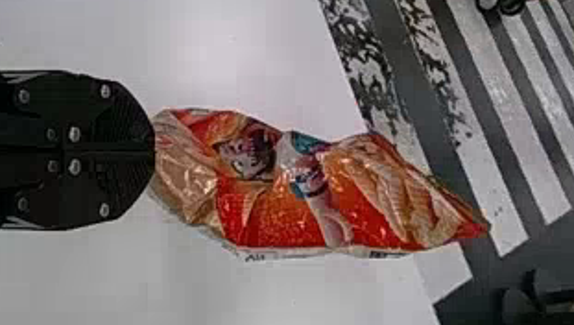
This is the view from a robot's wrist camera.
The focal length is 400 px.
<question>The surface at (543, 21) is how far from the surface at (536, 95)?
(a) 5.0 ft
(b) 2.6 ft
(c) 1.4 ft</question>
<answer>a</answer>
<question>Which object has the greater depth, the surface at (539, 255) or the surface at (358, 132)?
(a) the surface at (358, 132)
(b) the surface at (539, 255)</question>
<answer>b</answer>
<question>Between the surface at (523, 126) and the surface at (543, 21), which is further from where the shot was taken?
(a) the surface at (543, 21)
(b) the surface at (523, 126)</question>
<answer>a</answer>
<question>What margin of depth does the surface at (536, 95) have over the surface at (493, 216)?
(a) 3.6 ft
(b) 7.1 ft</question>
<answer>a</answer>
